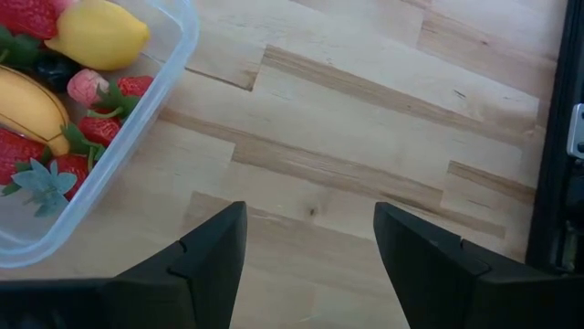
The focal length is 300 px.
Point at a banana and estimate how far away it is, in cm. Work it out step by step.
Position in the image: (33, 112)
Edge pixels: (20, 133), (45, 89)
Span in the image = sqrt((45 - 20)^2 + (133 - 89)^2) = 51 px
Real span: about 3.1 cm
Depth = focal length * real span / span in the image = 300 * 3.1 / 51 = 18.2 cm
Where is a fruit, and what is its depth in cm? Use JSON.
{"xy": [102, 37], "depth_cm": 18.8}
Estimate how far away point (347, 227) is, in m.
0.244
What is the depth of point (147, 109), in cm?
15.7
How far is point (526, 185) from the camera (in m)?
0.279
